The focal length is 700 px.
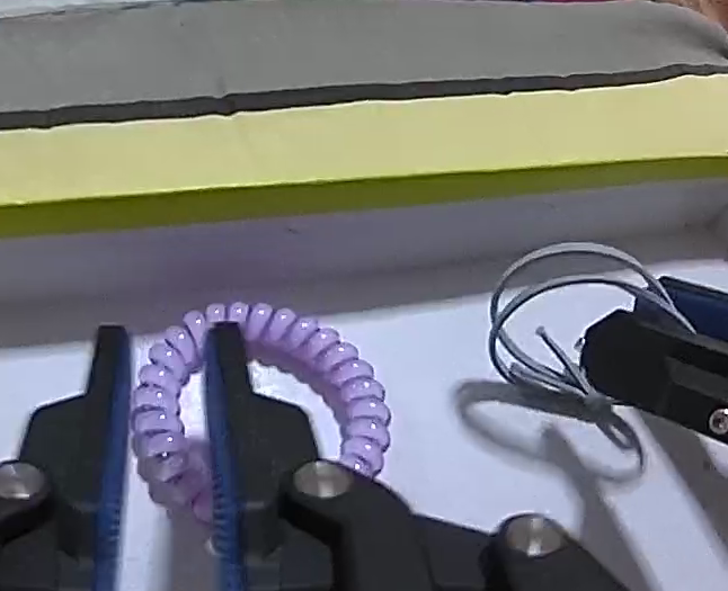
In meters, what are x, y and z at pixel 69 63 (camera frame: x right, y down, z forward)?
(-0.086, -0.068, 0.184)

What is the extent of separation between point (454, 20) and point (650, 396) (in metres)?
0.170

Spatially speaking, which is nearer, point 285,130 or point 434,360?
point 434,360

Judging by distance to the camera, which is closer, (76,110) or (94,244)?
(94,244)

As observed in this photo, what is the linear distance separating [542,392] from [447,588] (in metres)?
0.099

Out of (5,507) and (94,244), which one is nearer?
(5,507)

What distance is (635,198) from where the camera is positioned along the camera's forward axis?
0.193 meters

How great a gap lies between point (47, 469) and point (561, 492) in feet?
0.390

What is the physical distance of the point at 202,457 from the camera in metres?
0.132

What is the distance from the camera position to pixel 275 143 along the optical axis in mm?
190

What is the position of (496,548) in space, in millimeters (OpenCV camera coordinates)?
(17, 30, 78)

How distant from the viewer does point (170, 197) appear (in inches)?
5.29

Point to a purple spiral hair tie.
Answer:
[349,391]

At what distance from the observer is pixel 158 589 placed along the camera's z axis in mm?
121

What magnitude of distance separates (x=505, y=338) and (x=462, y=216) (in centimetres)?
3.2

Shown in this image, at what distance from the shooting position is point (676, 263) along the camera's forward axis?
8.40 inches

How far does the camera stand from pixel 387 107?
0.695ft

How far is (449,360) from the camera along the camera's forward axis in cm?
16.8
